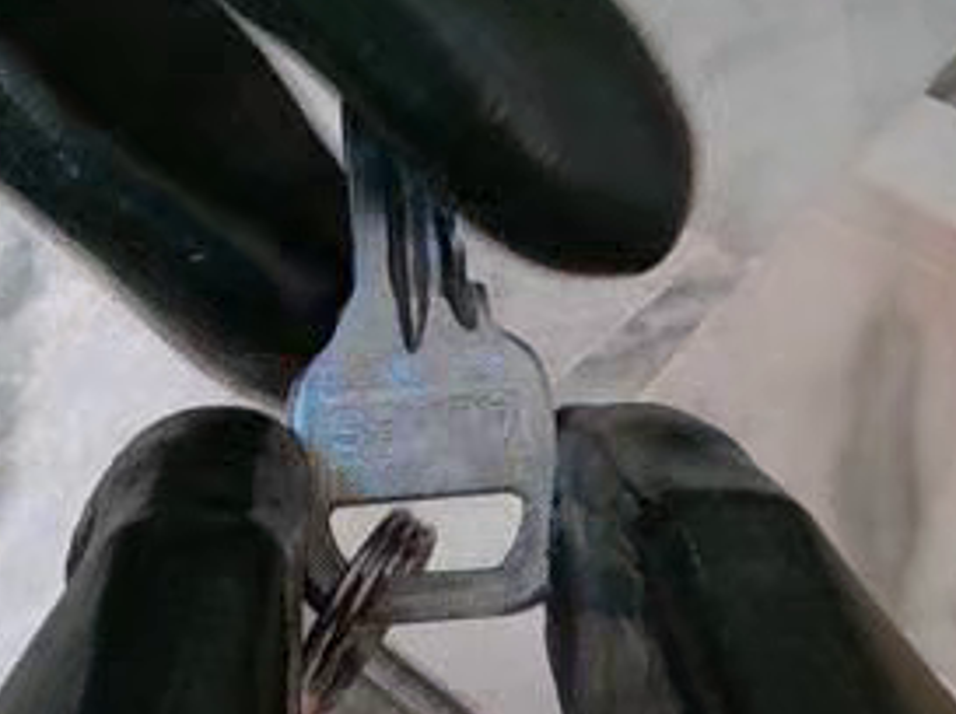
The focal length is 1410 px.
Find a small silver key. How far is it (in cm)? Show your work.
Pixel: (428, 407)
Opposite edges: (303, 378), (537, 362)
Span in the image = √((537 − 303)² + (378 − 362)²) = 235 px
Actual span ≈ 1.7 cm
Distance from the camera = focal length × actual span / span in the image = 1410 × 1.7 / 235 = 10.2 cm
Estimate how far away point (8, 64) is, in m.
0.105
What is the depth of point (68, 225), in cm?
10.7
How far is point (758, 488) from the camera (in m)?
0.081
